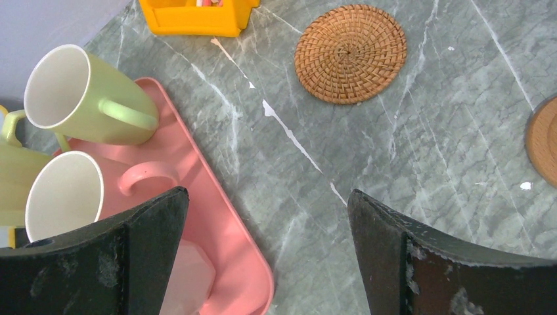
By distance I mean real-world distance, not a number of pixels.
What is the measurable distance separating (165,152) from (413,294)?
0.981 ft

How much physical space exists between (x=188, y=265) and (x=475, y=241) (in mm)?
228

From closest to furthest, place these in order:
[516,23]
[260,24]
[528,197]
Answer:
[528,197] < [516,23] < [260,24]

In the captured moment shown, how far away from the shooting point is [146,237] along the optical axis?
0.103 m

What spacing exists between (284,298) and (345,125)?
16.9 cm

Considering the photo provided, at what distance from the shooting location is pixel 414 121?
0.820 feet

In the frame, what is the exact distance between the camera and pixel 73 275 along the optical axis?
0.221 feet

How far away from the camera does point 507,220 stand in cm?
21.3

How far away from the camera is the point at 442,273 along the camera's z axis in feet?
0.208

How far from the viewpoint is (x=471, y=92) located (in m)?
0.240

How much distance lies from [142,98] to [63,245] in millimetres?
263

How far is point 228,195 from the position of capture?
0.955ft

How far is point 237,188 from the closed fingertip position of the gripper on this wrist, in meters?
0.145

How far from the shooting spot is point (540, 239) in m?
0.205

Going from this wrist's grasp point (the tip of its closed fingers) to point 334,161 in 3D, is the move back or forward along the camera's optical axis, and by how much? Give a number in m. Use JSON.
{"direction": "forward", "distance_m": 0.115}

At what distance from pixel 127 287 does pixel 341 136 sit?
0.217 metres

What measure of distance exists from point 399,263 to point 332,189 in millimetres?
174

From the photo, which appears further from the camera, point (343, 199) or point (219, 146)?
point (219, 146)

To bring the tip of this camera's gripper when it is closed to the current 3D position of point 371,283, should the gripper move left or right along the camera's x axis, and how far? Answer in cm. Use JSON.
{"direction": "right", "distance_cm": 4.3}

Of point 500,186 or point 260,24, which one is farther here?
point 260,24

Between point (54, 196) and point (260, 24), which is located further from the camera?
point (260, 24)

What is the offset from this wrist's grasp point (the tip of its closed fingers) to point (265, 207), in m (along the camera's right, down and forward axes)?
(-0.006, 0.029, 0.126)

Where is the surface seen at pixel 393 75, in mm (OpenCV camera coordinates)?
(106, -77, 259)

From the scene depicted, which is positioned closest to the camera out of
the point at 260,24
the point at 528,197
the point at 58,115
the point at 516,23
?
the point at 528,197

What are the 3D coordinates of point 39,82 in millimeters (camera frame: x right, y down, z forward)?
(-228, -74, 268)

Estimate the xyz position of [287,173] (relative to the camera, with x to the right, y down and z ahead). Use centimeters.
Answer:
(0.9, 1.4, 27.6)

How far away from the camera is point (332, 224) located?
25.3 centimetres
